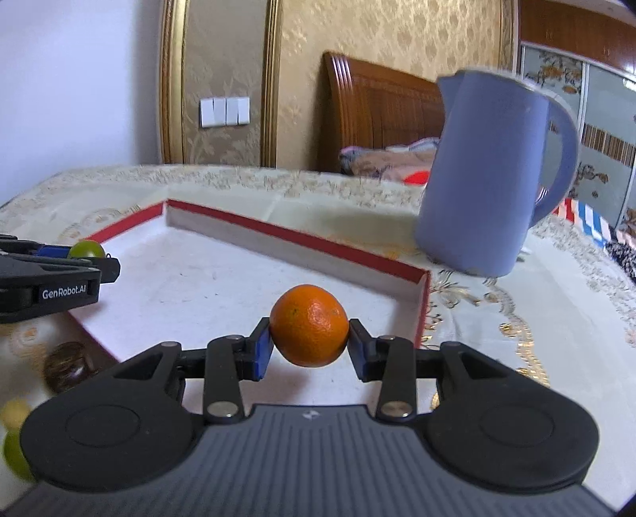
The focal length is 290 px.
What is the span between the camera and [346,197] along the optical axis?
1.559 ft

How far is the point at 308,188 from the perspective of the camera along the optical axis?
49.7 cm

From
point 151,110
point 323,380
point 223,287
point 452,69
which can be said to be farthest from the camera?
point 452,69

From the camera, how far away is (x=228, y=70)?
807mm

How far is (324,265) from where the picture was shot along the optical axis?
283 mm

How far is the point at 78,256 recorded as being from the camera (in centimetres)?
16.5

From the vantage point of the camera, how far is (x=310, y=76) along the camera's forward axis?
103.1cm

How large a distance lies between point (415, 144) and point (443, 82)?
117.5 centimetres

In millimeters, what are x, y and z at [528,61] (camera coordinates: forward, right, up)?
(2118, 2472, 2153)

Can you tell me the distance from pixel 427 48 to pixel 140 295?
5.984ft

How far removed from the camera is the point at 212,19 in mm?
683

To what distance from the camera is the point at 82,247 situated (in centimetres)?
17.0

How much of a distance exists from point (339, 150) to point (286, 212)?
30.81 inches

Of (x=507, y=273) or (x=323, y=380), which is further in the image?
(x=507, y=273)

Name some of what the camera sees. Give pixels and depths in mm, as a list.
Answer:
- green fruit (86, 249): 171 mm

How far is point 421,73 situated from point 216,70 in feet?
3.905

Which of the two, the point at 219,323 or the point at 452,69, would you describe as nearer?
the point at 219,323

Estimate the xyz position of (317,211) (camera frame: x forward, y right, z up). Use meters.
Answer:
(0.420, 0.012, 0.058)
